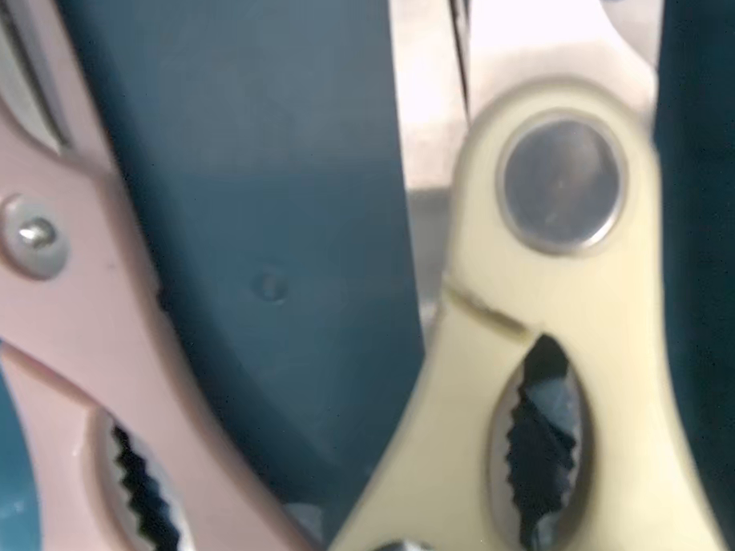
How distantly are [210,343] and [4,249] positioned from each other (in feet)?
0.097

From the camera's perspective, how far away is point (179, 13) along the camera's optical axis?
9.4 cm

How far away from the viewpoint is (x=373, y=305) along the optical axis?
96mm

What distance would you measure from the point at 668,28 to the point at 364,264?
0.058 metres

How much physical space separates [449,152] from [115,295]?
0.054 m

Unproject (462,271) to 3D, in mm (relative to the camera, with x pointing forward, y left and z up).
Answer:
(67, -12, 0)

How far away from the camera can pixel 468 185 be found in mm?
66

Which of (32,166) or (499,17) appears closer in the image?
(499,17)

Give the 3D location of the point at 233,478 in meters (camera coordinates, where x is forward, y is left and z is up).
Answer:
(0.096, 0.021, -0.032)

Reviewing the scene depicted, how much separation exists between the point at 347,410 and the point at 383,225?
32mm

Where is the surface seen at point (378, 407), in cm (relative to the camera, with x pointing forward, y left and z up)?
(9.9, -0.3, -2.2)

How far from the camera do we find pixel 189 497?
9.7 cm

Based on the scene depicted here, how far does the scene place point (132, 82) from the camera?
9.7 centimetres

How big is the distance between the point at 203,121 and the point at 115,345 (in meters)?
0.035

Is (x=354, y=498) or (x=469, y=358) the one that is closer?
(x=469, y=358)

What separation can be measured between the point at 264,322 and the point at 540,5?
0.064 meters

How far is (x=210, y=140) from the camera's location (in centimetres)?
9.6

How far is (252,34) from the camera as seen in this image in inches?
3.66

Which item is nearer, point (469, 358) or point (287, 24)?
point (469, 358)

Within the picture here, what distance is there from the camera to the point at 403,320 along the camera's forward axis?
0.096 meters

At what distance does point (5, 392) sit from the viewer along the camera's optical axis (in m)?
0.111
